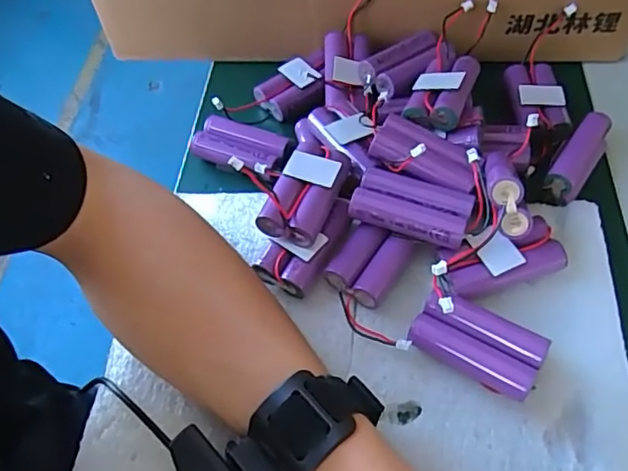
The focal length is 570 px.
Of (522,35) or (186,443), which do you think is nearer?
(186,443)

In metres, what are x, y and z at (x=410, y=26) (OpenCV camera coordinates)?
(0.072, -0.156, 0.424)

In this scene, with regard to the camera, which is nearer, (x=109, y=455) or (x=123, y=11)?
(x=109, y=455)

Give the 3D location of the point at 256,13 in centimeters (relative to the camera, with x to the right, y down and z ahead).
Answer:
(-4.3, -16.4, 42.2)

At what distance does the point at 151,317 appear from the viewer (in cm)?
27.5

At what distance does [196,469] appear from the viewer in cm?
25.3

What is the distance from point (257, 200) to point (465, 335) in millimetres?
161

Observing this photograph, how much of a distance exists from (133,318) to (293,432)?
0.341 feet

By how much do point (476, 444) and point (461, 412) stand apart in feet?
0.055

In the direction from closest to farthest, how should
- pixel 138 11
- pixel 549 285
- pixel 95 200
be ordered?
pixel 95 200 < pixel 549 285 < pixel 138 11

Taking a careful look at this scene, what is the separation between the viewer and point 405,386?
300 mm

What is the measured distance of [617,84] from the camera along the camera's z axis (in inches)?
18.17

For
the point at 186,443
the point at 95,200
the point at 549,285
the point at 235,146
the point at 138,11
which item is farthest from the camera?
the point at 138,11

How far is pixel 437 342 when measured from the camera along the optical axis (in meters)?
0.297

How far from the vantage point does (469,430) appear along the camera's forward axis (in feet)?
0.938

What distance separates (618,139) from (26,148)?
0.368 metres

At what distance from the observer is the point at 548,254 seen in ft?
1.039

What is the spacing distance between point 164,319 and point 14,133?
0.370ft

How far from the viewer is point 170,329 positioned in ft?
0.887

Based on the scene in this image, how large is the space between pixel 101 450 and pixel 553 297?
10.13 inches

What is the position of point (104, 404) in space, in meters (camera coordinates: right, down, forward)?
(-0.112, 0.091, 0.306)

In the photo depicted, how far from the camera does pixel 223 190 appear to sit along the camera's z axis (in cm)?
39.0

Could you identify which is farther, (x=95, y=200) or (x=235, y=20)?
(x=235, y=20)
